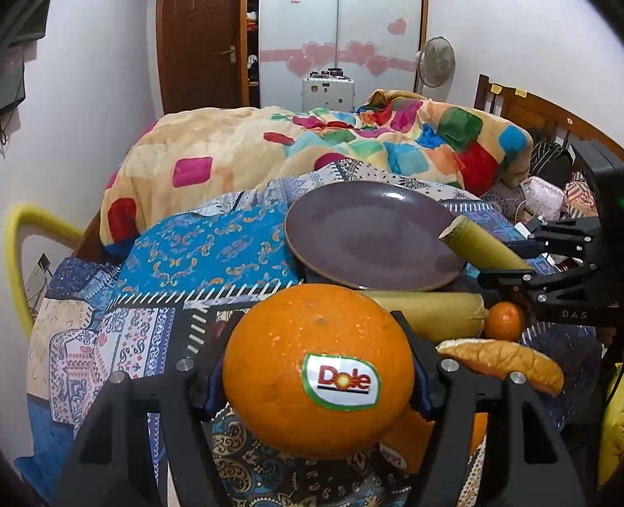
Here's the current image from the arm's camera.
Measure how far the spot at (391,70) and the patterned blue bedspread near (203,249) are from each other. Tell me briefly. Between the spot at (391,70) and the patterned blue bedspread near (203,249), the distance is 2.236 m.
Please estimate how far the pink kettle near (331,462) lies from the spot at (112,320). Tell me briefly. I can't answer that: there isn't a pink kettle in the photo.
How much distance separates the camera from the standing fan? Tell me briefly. The estimated depth of the standing fan from the camera is 1.205 m.
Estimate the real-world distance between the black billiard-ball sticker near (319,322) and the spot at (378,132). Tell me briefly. No black billiard-ball sticker in view, so I can't say.
